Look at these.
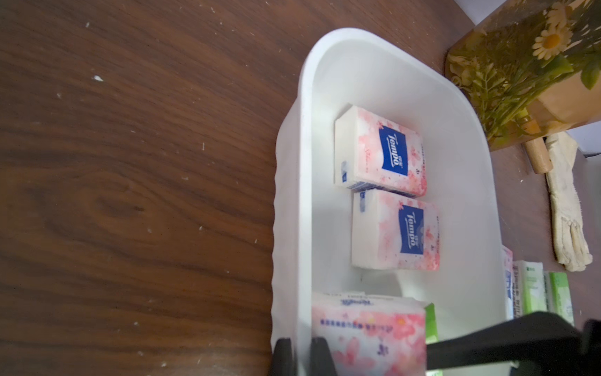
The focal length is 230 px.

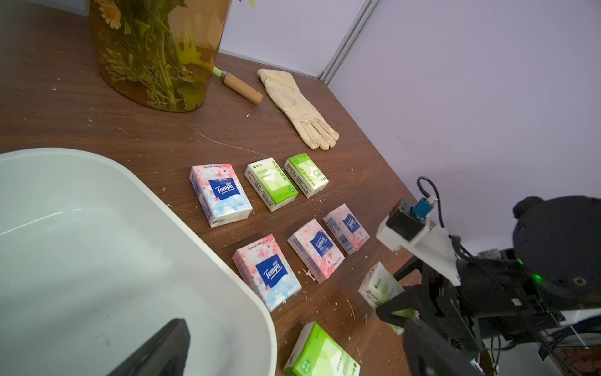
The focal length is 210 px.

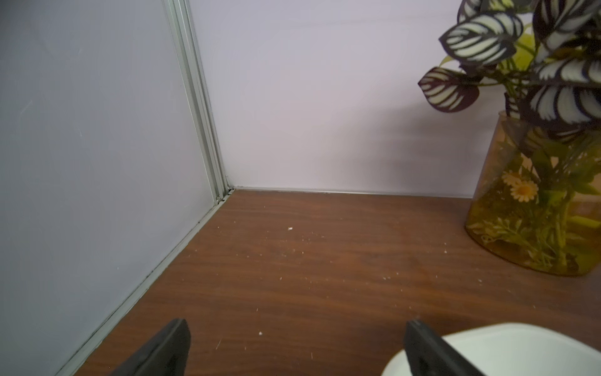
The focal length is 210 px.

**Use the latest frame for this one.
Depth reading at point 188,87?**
About 42.8 cm.

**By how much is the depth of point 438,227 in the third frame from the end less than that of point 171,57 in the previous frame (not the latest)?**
8.9 cm.

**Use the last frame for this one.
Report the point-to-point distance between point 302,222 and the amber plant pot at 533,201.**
About 31.2 cm.

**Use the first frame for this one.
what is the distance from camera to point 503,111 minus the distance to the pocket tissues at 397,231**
About 10.3 cm.

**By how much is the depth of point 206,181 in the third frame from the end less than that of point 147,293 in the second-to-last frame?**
5.3 cm.

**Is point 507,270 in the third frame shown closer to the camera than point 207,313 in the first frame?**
Nope.

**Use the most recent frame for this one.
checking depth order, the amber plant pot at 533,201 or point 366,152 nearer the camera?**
The amber plant pot at 533,201.

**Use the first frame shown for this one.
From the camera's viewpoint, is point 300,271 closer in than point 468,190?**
Yep.

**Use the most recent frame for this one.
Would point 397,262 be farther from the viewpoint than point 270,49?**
Nope.

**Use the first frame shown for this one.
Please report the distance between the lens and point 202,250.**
About 13.3 cm.

